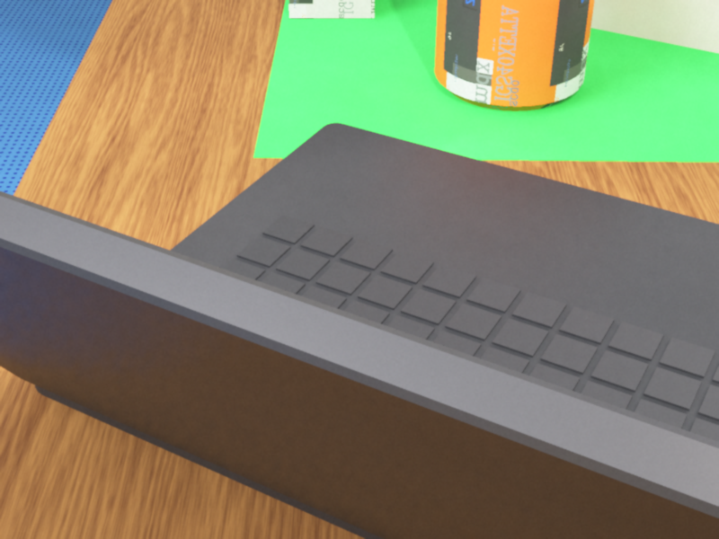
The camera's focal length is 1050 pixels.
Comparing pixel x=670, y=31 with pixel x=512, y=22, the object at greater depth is pixel x=670, y=31.
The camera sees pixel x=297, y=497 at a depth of 32.0 centimetres.
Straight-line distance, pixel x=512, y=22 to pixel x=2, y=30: 242.9 centimetres.
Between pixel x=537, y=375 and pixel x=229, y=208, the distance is 16.4 centimetres.
